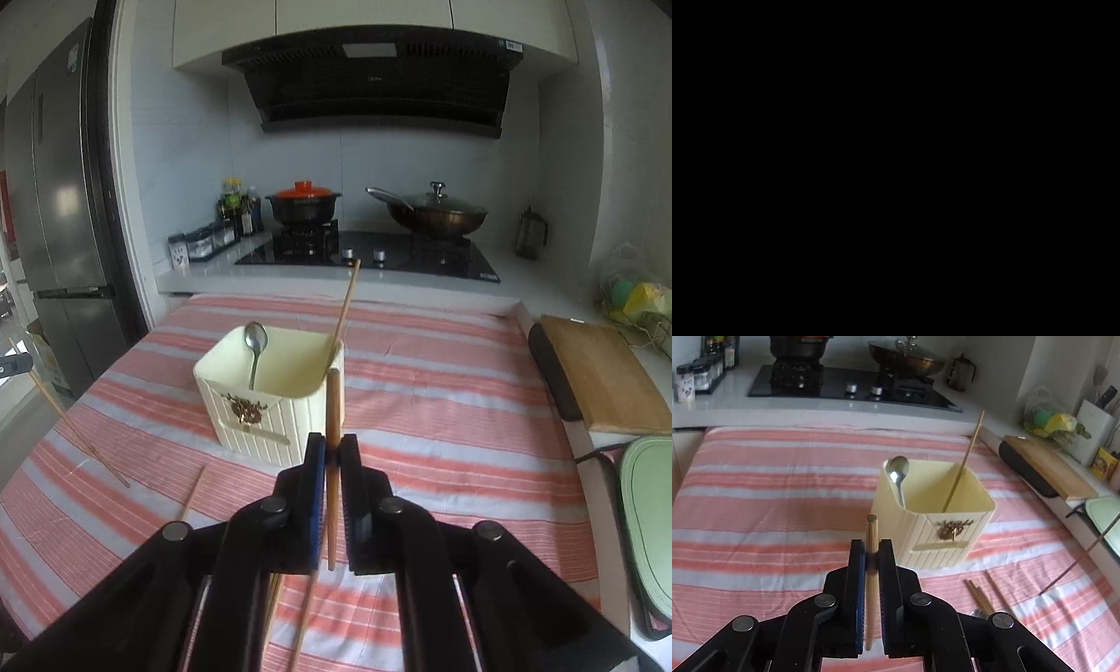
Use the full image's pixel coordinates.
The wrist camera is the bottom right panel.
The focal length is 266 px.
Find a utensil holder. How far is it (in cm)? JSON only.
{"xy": [934, 535], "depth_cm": 34.1}
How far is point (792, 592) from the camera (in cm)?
32.0
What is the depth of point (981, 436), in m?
0.853
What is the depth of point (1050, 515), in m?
0.574
